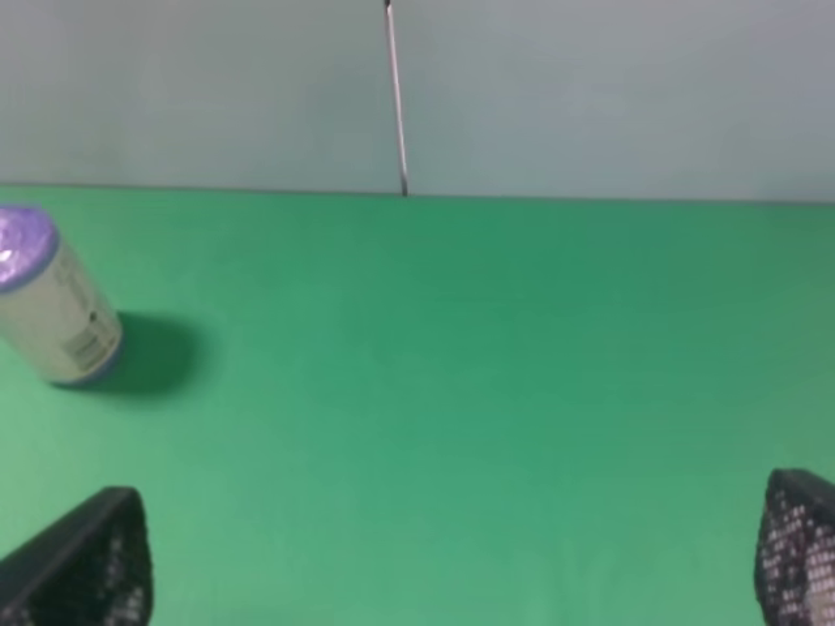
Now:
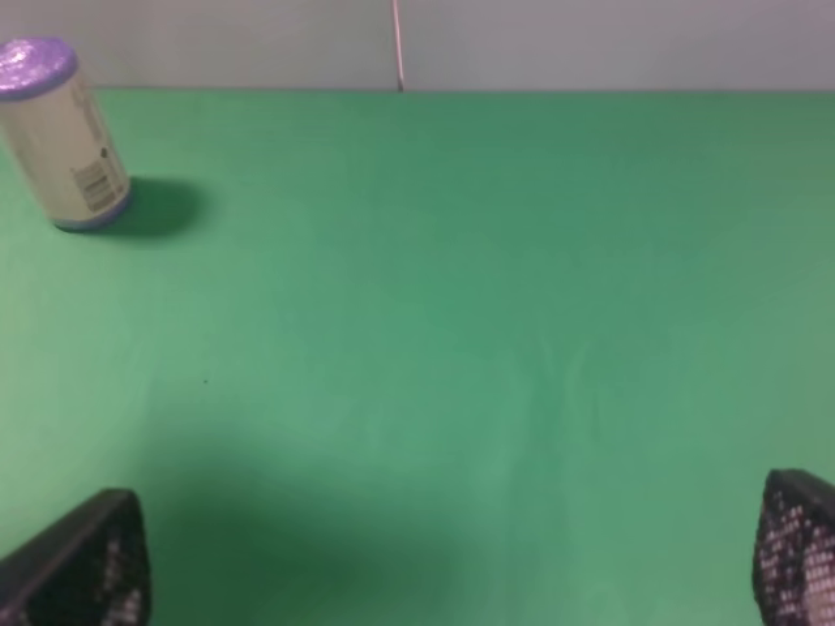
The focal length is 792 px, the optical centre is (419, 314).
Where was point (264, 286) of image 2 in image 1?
[269, 463]
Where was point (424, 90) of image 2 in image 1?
[426, 192]
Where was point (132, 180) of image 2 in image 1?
[122, 319]
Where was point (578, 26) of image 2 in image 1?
[591, 140]
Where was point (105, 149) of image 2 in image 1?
[93, 312]
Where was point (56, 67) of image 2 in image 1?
[36, 253]
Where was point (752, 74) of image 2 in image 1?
[773, 184]
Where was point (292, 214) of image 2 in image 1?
[294, 364]
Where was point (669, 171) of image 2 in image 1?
[686, 310]
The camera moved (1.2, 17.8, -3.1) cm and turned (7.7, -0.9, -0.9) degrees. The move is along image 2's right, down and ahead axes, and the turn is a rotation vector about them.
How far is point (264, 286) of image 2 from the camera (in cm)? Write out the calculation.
Same point in image 1: (269, 463)
Lens distortion: small
Without the rotation = (269, 463) rotated by (-7.7, 0.9, 0.9) degrees = (274, 574)
Shift in y = 574 - 286 = 288 px
Pixels from centre = 574 - 314 = 260 px
Depth = (focal length * move down - pixels from centre * move ahead) / shift = (792 * 17.8 - 260 * (-3.1)) / 288 = (14097.6 - (-806)) / 288 = 14903.6 / 288 = 51.7 cm
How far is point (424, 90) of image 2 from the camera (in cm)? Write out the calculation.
Same point in image 1: (426, 192)
Lens distortion: small
Without the rotation = (426, 192) rotated by (-7.7, 0.9, 0.9) degrees = (439, 300)
Shift in y = 300 - 90 = 210 px
Pixels from centre = 300 - 314 = -14 px
Depth = (focal length * move down - pixels from centre * move ahead) / shift = (792 * 17.8 - (-14) * (-3.1)) / 210 = (14097.6 - 43.4) / 210 = 14054.2 / 210 = 66.9 cm
